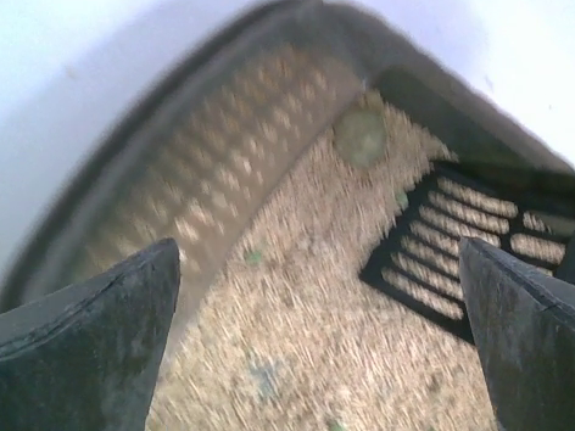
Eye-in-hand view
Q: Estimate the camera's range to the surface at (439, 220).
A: About 28.3 centimeters
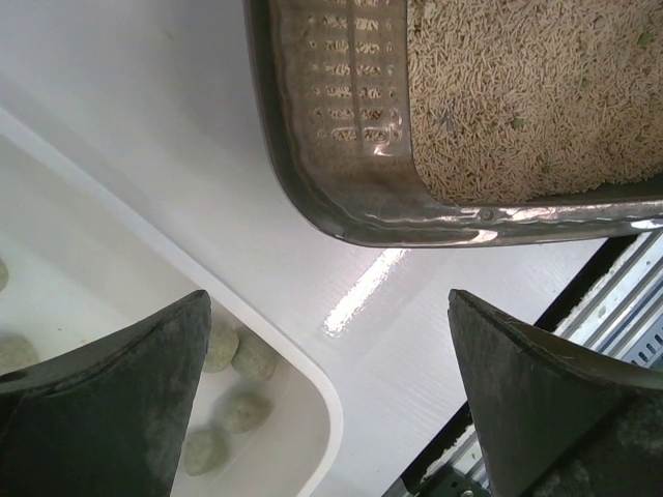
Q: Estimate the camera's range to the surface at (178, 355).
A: About 11.8 centimeters
